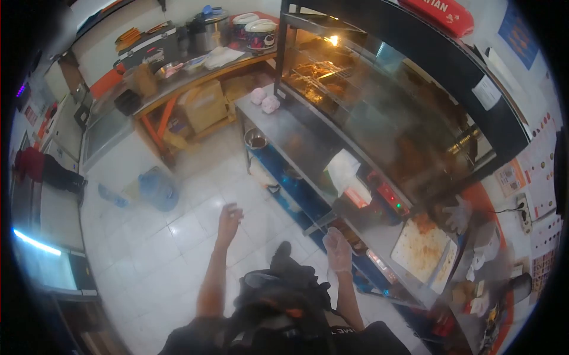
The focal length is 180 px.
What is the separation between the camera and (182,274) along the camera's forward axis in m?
1.23

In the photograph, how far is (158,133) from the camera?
46.55 inches

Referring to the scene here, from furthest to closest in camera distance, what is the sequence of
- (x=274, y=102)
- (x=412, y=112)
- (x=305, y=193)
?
(x=305, y=193) > (x=274, y=102) > (x=412, y=112)

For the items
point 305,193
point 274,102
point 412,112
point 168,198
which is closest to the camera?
point 412,112

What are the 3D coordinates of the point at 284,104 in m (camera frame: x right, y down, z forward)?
(-0.024, -0.355, 0.903)

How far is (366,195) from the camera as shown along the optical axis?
0.71 m

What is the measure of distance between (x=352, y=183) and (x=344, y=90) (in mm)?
403

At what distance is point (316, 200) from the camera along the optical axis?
1.10m

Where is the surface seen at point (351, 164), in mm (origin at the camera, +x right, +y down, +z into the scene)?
(253, -34, 714)

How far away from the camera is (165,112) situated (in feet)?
3.66

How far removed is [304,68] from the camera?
773 millimetres

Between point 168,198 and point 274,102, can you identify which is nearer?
point 274,102

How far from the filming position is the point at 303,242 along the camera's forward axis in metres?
1.42

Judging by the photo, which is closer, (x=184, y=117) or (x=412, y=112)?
(x=412, y=112)

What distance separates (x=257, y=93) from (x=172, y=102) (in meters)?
0.75

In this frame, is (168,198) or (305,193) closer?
(305,193)

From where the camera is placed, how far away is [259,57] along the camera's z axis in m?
1.21

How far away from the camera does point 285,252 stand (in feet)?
4.22

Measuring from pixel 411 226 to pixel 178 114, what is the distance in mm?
1728

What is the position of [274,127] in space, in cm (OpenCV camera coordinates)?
(-7.7, -24.0, 93.8)

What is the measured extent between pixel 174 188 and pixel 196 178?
8.87 inches

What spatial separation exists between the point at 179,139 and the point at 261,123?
0.90m

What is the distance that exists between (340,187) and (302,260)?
0.99 m
